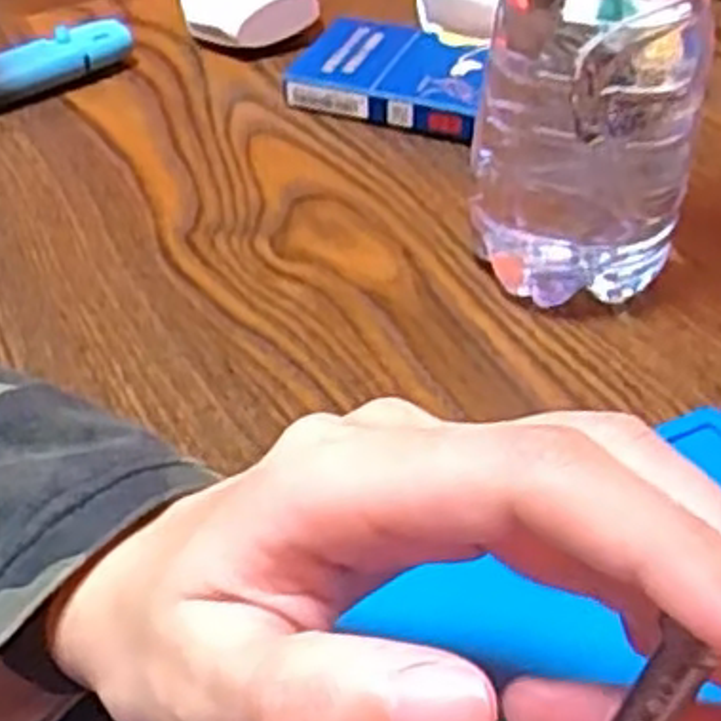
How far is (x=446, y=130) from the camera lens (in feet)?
1.446

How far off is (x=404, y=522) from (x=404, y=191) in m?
0.259

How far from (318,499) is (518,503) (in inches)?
1.33

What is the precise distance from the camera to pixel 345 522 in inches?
6.96

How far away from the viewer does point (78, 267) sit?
1.270 feet

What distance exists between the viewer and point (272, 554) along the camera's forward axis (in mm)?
183

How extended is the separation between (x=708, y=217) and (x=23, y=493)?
0.258m

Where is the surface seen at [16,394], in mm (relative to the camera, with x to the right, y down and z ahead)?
(-78, 8, 265)

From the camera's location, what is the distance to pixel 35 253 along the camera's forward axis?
1.287 feet

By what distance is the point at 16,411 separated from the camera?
260 millimetres

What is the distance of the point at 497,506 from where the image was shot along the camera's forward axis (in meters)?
0.162

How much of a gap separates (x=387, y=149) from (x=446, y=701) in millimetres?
313

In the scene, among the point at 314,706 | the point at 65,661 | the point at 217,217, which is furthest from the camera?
the point at 217,217

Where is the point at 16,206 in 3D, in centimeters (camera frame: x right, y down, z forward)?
(-12.1, -5.4, 41.3)

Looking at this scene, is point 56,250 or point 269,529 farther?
point 56,250

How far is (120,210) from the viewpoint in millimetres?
411

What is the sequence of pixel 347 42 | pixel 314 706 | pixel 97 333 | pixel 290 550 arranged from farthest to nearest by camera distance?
pixel 347 42 → pixel 97 333 → pixel 290 550 → pixel 314 706

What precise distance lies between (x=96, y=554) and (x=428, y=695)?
3.79 inches

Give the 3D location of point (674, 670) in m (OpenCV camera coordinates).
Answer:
(0.043, 0.042, 0.161)

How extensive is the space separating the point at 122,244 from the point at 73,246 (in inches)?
0.64

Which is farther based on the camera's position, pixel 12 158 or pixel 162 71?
pixel 162 71

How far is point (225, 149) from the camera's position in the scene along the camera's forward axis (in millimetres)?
438

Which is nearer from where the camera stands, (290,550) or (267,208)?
(290,550)
